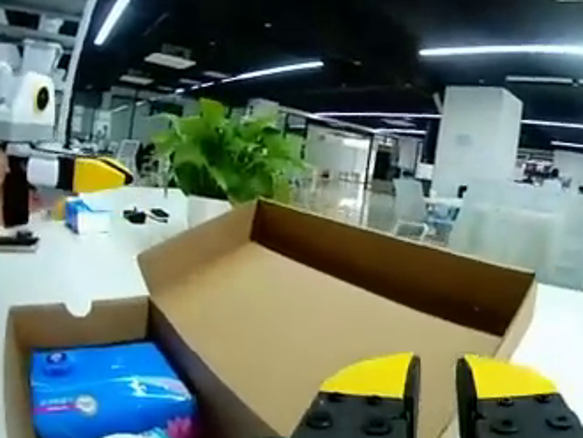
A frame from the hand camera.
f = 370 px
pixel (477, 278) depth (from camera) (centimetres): 22
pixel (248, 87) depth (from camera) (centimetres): 564
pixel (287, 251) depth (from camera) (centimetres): 38
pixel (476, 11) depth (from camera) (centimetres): 268
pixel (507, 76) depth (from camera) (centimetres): 407
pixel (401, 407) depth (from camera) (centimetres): 8
